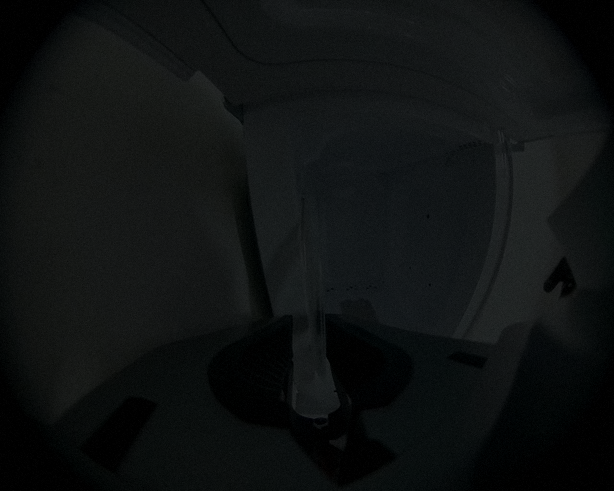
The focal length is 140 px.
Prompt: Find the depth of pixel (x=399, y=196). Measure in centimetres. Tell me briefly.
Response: The camera is 22.6 cm from pixel (x=399, y=196).

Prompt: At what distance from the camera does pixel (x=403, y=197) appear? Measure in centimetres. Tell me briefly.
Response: It's 21.5 cm away.

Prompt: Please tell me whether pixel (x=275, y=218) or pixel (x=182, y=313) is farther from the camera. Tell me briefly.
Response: I'd go with pixel (x=275, y=218).

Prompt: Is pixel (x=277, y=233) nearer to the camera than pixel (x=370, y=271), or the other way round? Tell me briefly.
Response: pixel (x=277, y=233)

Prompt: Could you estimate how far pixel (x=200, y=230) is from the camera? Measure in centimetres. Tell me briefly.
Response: It's roughly 8.0 cm from the lens.

